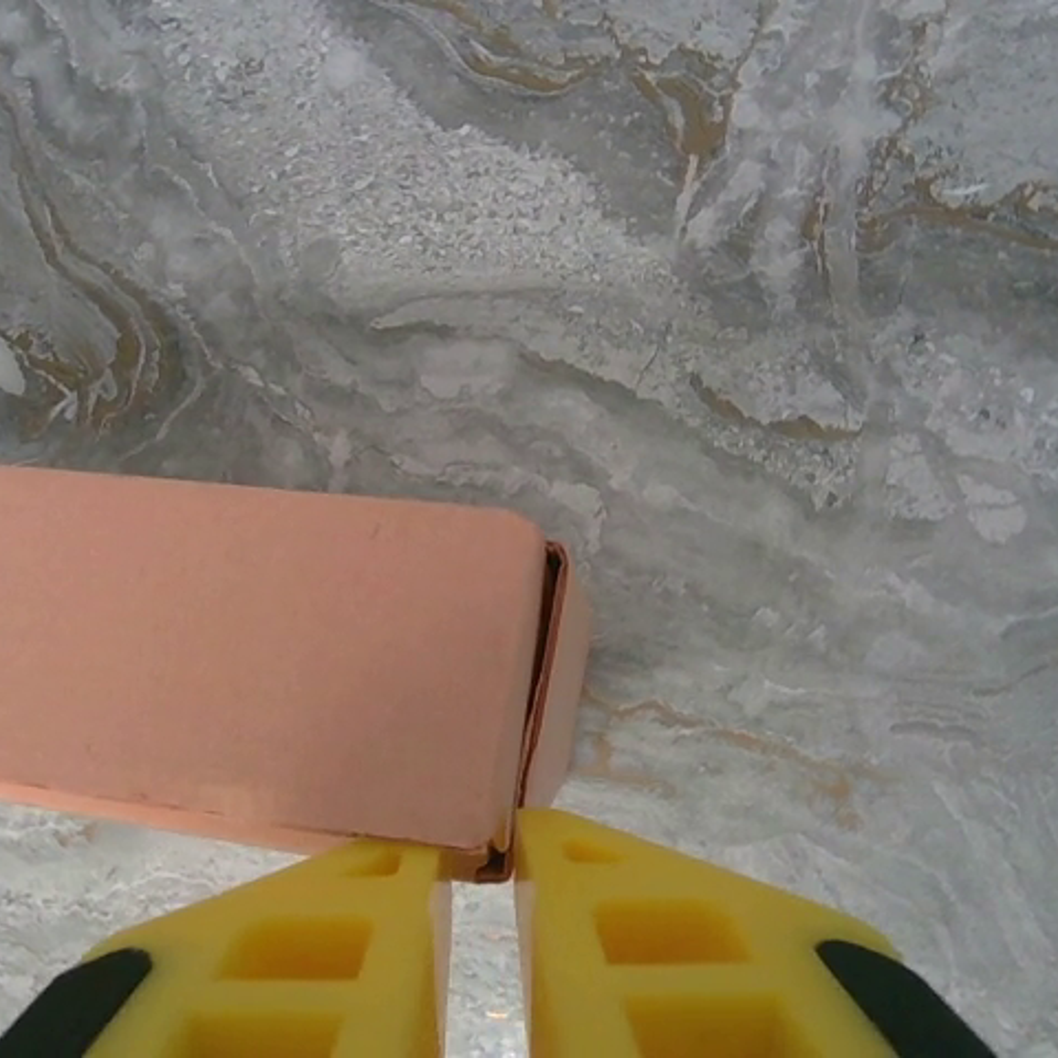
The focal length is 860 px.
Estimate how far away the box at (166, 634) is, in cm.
9.5
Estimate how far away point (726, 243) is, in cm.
20.8
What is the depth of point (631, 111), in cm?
21.7
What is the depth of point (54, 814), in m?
0.215
